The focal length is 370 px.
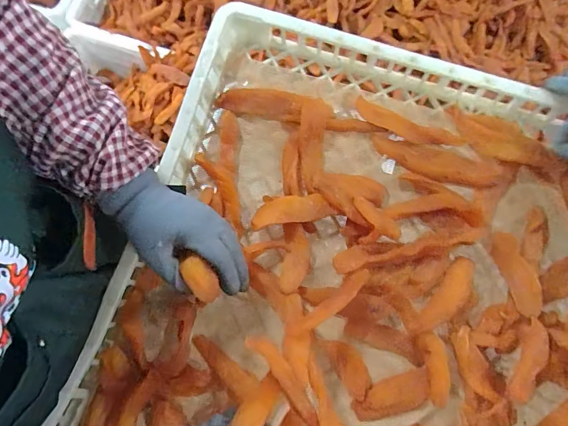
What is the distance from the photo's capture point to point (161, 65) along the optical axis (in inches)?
43.17

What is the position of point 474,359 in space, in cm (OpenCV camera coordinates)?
(19.6, 15.1, 37.7)

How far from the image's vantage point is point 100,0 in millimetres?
1238

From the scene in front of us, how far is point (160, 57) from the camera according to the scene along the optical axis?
3.631ft

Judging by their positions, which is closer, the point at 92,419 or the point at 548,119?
the point at 92,419

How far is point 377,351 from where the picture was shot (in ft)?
1.312

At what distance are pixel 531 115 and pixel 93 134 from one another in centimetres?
47.7

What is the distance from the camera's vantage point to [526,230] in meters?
0.419

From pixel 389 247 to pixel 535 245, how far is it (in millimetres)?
168

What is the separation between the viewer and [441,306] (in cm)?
39.8

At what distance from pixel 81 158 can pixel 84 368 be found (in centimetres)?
22.1

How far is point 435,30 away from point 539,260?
922 millimetres

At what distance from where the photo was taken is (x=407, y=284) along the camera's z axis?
0.411 m

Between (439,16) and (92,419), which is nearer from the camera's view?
(92,419)

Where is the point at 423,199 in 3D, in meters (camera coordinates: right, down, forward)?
(0.160, -0.016, 0.420)

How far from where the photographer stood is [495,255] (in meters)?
0.417

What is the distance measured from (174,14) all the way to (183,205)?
106.8cm

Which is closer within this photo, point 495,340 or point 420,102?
point 495,340

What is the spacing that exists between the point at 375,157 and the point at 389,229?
95mm

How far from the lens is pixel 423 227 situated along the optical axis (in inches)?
16.71

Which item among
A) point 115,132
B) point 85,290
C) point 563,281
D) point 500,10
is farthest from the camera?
point 500,10

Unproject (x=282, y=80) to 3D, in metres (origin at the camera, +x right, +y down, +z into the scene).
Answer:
(-0.002, -0.170, 0.474)

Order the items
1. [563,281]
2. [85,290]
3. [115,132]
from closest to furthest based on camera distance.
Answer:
[115,132] → [85,290] → [563,281]
